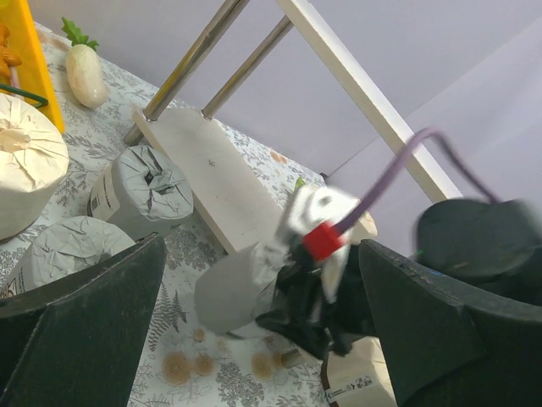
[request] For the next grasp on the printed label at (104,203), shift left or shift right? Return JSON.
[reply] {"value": "left"}
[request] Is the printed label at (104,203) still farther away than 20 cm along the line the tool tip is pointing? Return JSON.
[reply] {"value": false}
